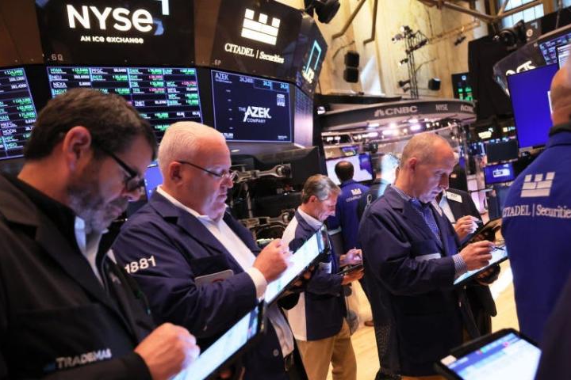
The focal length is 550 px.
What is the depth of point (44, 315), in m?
0.921
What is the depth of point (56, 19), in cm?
256.0
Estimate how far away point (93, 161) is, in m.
1.058
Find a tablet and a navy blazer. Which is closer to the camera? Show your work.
Tablet: pixel (296, 266), depth ≈ 157.5 cm
Navy blazer: pixel (411, 282), depth ≈ 175.3 cm
Compare the depths: 157.5 < 175.3
Answer: tablet
